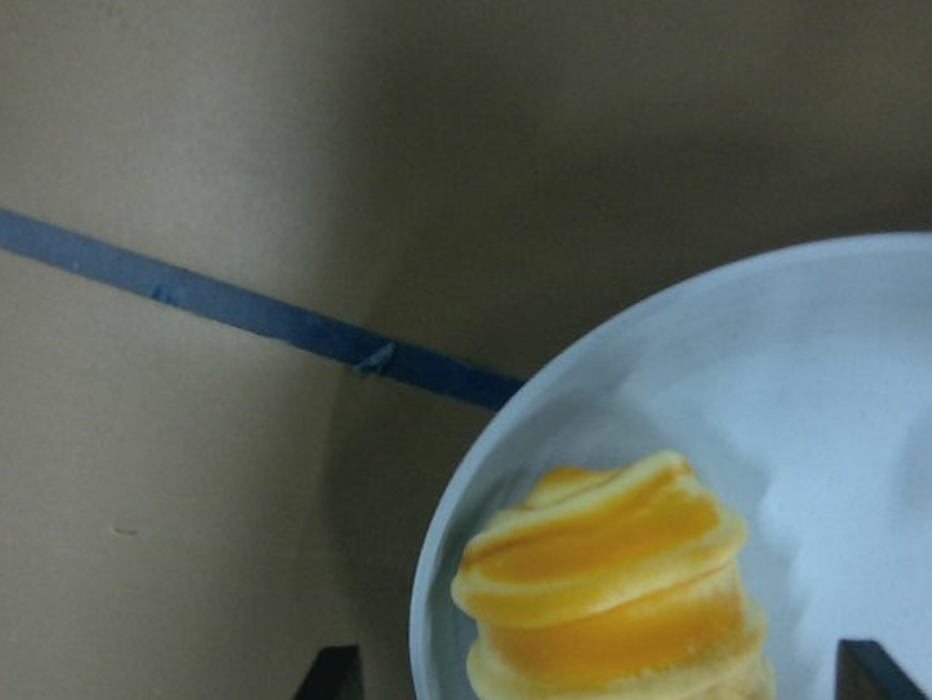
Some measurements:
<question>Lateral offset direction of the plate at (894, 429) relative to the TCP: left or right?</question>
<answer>right</answer>
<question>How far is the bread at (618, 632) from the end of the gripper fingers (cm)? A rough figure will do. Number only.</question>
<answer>1</answer>
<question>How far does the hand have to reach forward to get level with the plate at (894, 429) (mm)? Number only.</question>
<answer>21</answer>
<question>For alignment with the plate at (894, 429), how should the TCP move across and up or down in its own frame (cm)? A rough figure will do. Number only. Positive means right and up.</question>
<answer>[7, 4]</answer>
